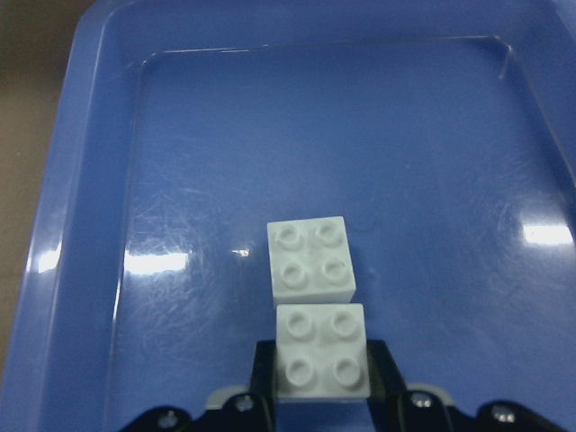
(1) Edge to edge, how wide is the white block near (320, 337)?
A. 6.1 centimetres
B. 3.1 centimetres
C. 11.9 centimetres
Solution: B
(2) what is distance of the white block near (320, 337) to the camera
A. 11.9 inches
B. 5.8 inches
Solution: B
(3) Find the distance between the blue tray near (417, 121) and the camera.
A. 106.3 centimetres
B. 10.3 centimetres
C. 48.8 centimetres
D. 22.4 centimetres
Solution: D
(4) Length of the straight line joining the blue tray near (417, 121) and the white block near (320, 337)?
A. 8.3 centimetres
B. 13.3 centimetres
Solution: B
